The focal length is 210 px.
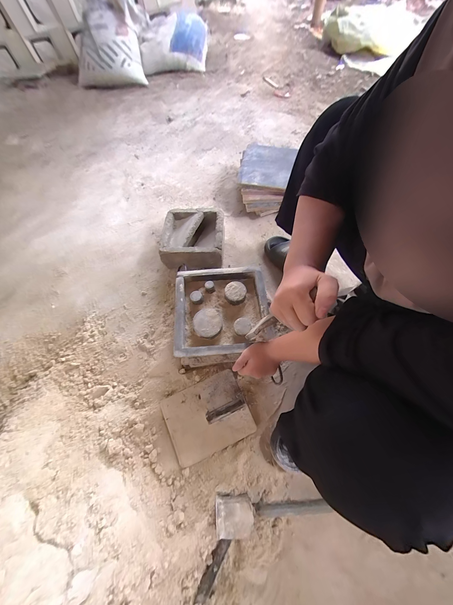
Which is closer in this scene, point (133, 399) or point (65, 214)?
point (133, 399)

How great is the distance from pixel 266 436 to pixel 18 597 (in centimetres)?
46.3

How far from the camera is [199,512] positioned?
1.440 feet

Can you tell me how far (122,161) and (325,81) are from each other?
1.501 metres

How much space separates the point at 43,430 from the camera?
0.465 meters

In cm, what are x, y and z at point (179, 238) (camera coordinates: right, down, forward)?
(-15.4, -21.1, 67.5)

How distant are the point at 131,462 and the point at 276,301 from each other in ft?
1.725

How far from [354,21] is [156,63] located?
1.511 meters

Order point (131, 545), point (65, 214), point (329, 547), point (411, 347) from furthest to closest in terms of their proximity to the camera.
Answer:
point (65, 214) → point (329, 547) → point (131, 545) → point (411, 347)

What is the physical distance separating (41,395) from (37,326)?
0.258 meters

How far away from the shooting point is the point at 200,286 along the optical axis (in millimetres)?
592

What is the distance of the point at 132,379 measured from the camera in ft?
1.900

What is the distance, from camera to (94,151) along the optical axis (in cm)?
93.8

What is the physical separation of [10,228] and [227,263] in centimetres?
86.0

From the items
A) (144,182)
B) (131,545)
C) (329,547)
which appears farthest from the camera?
(144,182)

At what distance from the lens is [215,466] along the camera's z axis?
0.490 m

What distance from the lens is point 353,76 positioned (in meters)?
1.407

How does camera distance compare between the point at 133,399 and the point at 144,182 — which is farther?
the point at 144,182

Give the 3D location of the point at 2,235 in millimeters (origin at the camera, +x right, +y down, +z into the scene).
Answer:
(-863, -258, 791)

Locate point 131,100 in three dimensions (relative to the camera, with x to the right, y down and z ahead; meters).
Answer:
(-0.586, -1.244, 1.266)

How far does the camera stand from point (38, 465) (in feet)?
1.353

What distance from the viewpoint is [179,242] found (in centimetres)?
66.9

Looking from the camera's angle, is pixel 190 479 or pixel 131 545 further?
pixel 190 479
